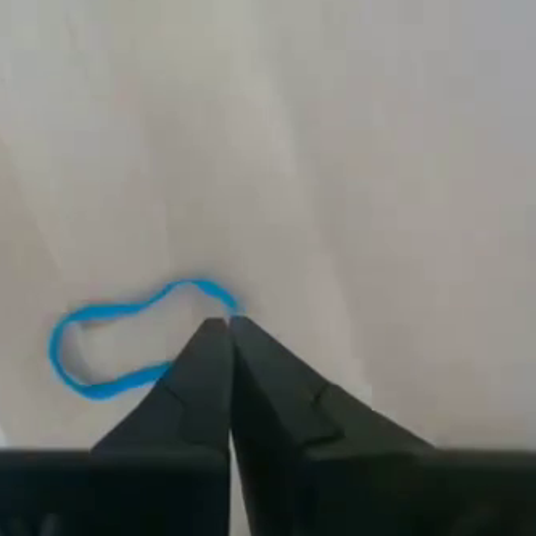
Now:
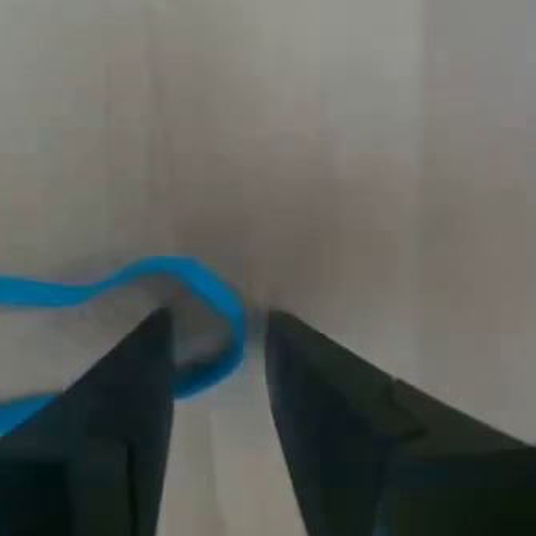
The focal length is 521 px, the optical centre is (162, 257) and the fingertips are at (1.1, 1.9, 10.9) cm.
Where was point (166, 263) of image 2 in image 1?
[187, 277]
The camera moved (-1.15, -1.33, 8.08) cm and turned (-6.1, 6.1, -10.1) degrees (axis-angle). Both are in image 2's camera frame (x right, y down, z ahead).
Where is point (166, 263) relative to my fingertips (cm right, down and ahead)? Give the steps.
Match in image 1: (187, 277)
Lens distortion: small
Corrected for the turn = (187, 277) rotated by (6.1, -6.1, 10.1) degrees = (133, 221)
Disparity in y = 221 - 263 = -42 px
Pixels from centre = 221 - 257 = -36 px
Depth = (focal length · move down - pixels from centre · move ahead) / disparity = (521 · (-1.33) - (-36) · 8.08) / (-42) = (-692.93 - (-290.88)) / (-42) = -402.05 / (-42) = 9.6 cm
Right of the camera = (x - centre x) · depth / focal length = (166 - 162) · 9.6 / 521 = 0.1 cm
Down from the camera = (y - centre y) · depth / focal length = (263 - 257) · 9.6 / 521 = 0.1 cm
From the fingertips = (right, down, depth) - fingertips = (0.1, 0.1, 9.6) - (1.1, 1.9, 10.9) = (-1.0, -1.8, -1.3) cm
Between the fingers? no
